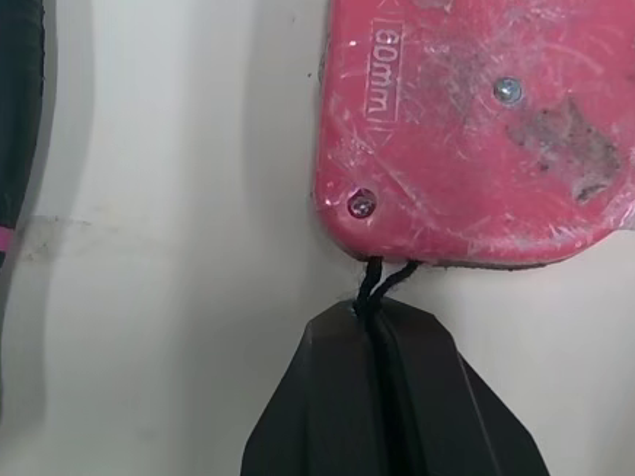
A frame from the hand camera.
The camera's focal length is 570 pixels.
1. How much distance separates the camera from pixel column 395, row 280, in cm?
10.2 centimeters.
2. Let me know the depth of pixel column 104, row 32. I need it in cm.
11.4 centimeters.
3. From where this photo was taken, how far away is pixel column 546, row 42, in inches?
3.8 inches.
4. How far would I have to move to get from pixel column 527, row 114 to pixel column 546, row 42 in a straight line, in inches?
0.5 inches.
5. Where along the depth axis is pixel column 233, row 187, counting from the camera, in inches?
4.3 inches.
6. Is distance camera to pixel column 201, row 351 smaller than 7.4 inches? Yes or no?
Yes.
